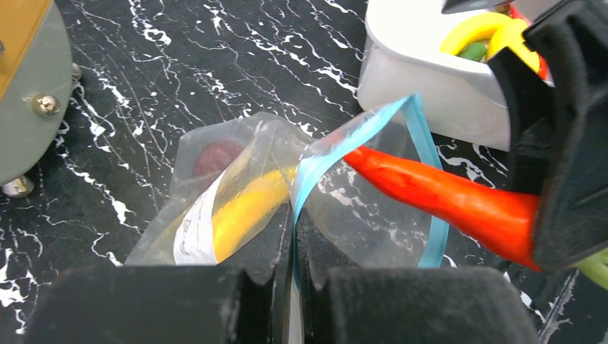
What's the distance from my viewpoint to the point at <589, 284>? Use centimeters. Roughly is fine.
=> Looks like 36 centimeters.
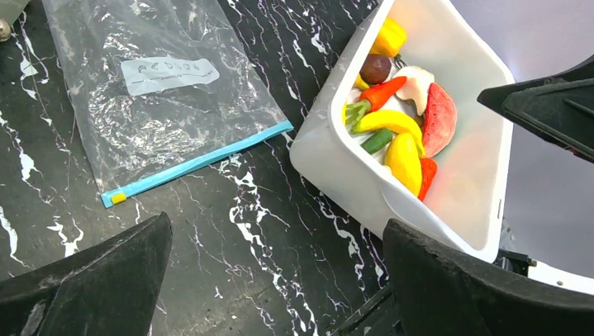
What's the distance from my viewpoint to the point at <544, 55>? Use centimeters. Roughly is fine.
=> Looks like 66 centimeters.
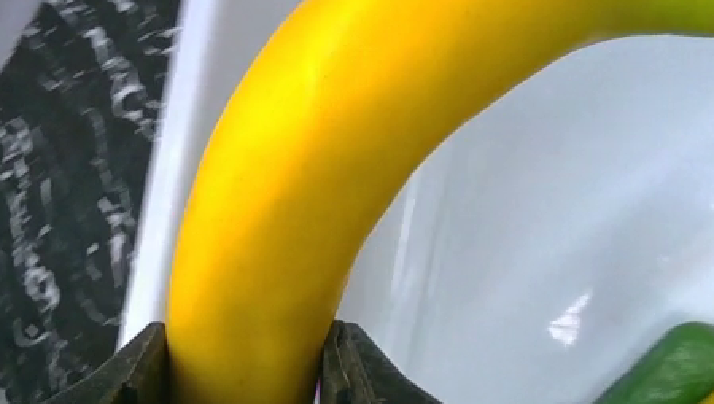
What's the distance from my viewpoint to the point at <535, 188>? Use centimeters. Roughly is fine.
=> Looks like 33 centimeters.
